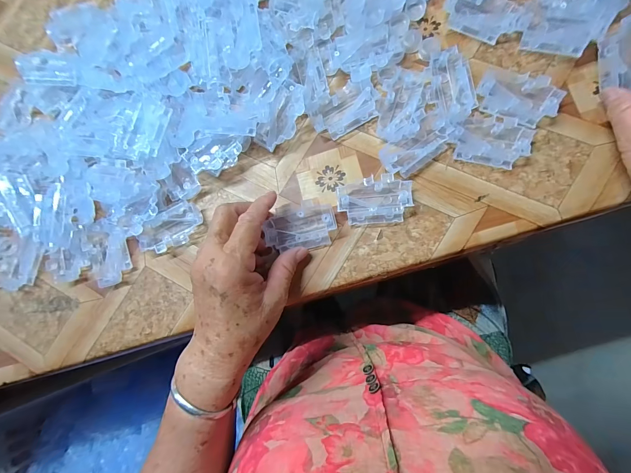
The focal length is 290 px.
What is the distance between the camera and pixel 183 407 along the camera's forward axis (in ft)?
0.772

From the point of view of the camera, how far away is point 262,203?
0.255 meters

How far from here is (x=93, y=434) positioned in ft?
2.059

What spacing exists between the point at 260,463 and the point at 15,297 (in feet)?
1.038

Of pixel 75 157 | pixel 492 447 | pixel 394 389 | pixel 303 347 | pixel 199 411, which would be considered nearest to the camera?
pixel 492 447

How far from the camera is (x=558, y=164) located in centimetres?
26.6

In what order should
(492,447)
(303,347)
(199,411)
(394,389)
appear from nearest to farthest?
(492,447) < (199,411) < (394,389) < (303,347)

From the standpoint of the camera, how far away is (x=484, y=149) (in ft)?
0.870

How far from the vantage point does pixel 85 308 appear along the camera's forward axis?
0.311 m

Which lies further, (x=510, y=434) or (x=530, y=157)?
(x=530, y=157)

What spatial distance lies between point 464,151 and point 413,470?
25.8 cm

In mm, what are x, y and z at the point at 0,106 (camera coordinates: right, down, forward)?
(-362, -149, 338)

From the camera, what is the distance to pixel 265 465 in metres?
0.226

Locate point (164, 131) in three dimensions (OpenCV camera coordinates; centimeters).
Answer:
(-14.9, -10.3, 28.9)

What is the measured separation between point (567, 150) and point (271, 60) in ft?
0.939

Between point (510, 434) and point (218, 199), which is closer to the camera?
point (510, 434)

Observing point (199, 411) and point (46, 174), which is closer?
point (199, 411)

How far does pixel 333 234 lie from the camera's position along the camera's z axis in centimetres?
28.8

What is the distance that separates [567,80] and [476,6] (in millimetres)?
111

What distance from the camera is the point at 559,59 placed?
0.274 meters

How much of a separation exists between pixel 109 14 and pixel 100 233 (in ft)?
0.804

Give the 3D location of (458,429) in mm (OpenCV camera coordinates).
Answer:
(103, 139, 212)

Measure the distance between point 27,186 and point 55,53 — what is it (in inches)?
5.71
